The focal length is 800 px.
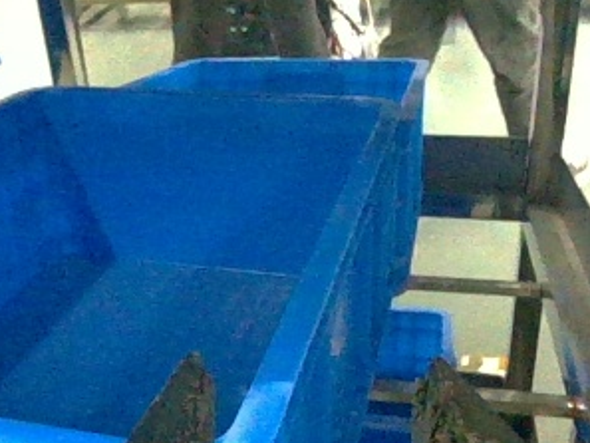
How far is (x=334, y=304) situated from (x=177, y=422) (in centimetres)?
27.8

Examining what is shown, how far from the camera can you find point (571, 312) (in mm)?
766

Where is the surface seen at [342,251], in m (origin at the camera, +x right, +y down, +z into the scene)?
(0.022, 0.015, 0.386)

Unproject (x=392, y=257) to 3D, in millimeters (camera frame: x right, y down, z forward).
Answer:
(70, 27, 593)

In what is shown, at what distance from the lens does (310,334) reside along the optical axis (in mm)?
308

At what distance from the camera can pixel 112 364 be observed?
1.915 feet

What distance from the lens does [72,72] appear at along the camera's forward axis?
1104 millimetres

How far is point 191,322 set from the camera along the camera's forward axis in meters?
0.631

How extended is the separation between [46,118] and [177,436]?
641 millimetres

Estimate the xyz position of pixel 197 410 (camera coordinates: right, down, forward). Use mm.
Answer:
(-11, 21, 89)

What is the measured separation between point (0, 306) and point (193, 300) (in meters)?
0.160

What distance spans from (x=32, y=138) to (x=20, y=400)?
0.771 ft

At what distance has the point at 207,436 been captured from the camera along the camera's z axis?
8.8 cm

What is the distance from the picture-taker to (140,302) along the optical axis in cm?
66.0

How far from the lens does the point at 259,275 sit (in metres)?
0.695

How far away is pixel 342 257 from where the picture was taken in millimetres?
382
